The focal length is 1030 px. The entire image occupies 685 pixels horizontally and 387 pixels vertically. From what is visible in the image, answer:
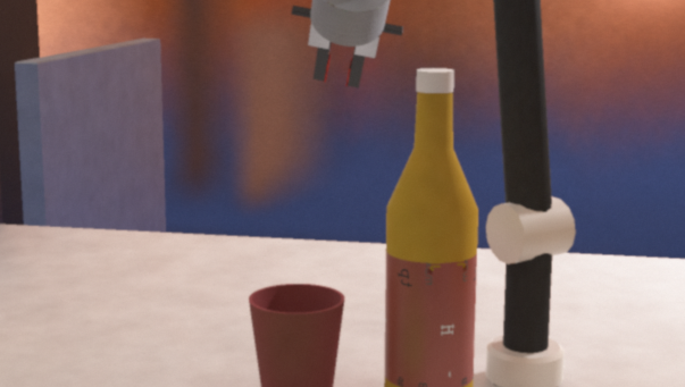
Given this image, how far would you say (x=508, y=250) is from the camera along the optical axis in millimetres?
929

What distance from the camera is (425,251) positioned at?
82.5cm

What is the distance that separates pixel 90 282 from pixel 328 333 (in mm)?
501

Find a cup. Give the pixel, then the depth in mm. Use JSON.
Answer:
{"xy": [297, 348], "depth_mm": 859}

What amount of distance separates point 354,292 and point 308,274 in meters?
0.093

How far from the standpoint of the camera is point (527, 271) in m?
0.933

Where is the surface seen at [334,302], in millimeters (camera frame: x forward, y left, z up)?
(909, 7, -96)

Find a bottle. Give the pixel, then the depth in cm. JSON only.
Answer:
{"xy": [431, 277], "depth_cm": 82.9}

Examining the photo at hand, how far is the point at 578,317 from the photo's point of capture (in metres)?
1.153

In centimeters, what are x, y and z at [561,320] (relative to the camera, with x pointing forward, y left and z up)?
(114.2, -24.2, -14.0)

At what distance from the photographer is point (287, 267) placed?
1.336 m

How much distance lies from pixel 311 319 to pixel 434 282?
10.7 cm

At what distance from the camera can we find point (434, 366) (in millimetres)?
845

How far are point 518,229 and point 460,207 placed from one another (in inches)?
4.28

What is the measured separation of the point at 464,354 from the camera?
85.4 centimetres

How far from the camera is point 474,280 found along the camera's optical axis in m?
0.852

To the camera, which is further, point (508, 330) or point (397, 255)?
point (508, 330)

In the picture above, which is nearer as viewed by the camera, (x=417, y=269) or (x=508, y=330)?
(x=417, y=269)
